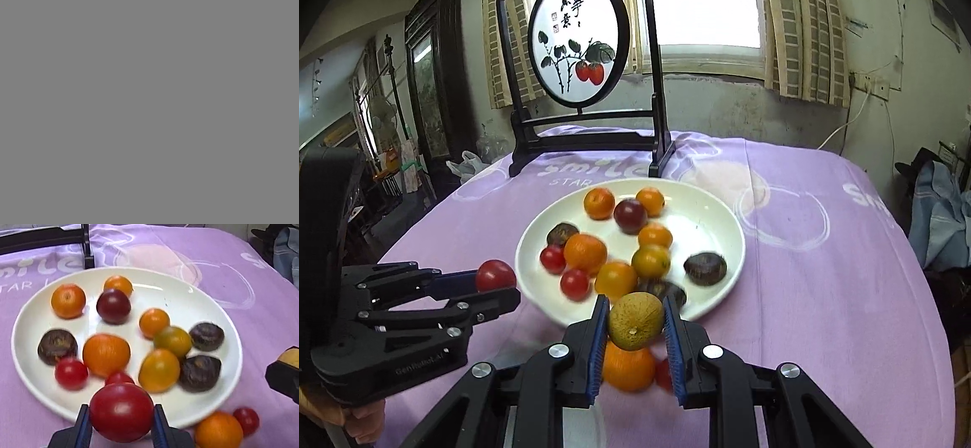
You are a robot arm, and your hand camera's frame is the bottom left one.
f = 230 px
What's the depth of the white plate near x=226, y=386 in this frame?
20.2cm
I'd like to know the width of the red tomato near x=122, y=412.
3.0cm
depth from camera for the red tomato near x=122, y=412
10.3cm
